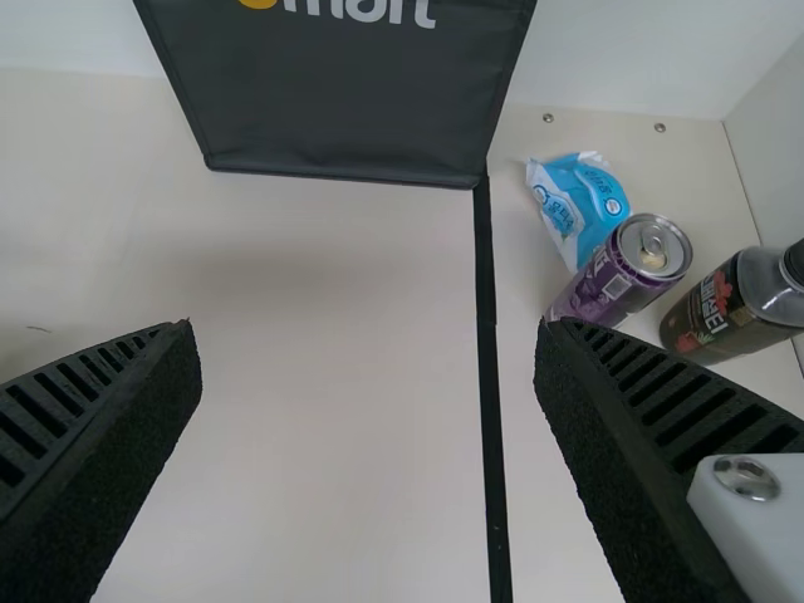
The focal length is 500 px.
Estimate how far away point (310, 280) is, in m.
0.48
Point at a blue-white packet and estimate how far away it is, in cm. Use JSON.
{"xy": [582, 200], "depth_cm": 46.9}
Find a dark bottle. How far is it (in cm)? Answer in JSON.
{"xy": [744, 308], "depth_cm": 36.9}
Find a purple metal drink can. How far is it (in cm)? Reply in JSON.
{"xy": [643, 258], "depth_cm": 33.8}
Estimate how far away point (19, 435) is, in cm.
7.5
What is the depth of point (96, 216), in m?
0.49
